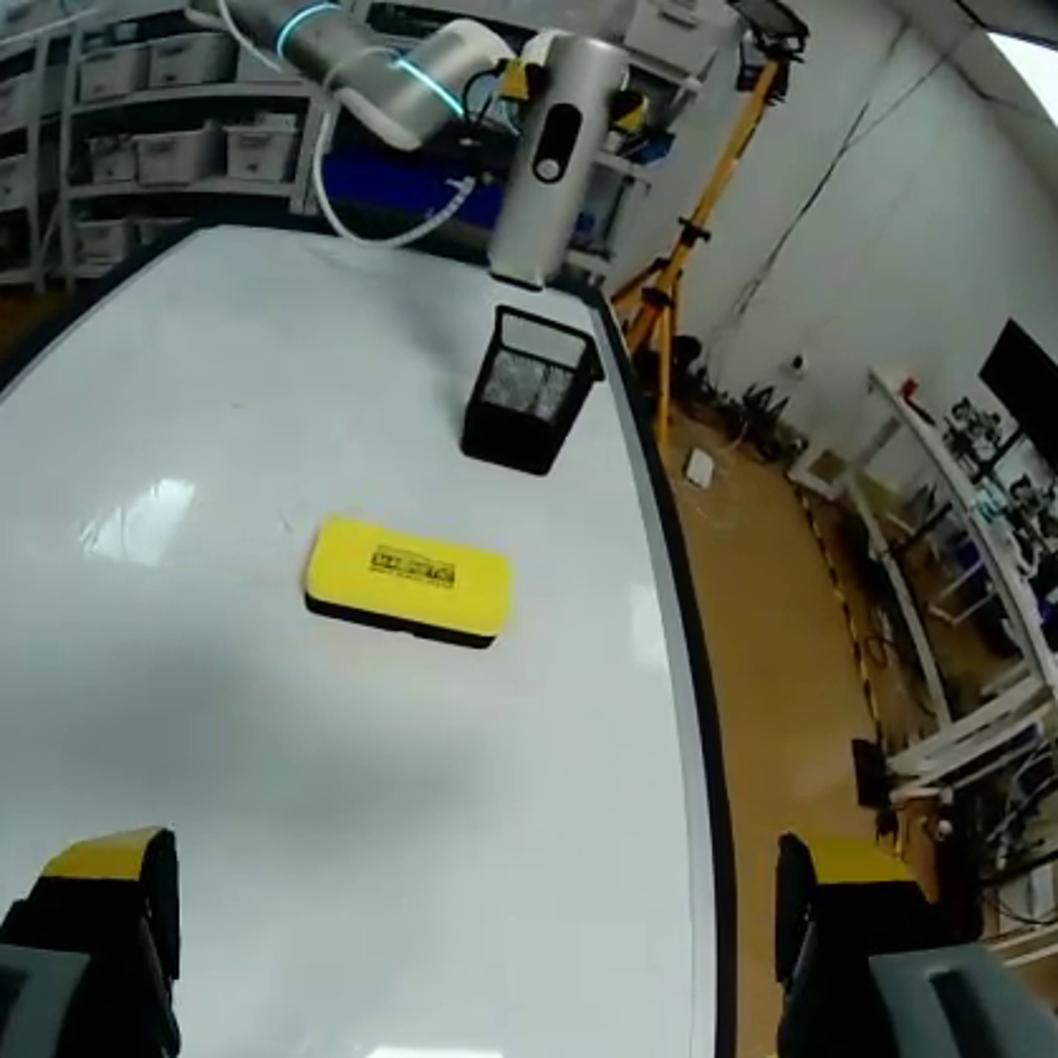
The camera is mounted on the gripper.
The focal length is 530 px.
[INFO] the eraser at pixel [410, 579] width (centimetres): 5.0
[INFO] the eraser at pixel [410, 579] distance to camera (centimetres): 28.2
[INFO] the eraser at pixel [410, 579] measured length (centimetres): 11.1
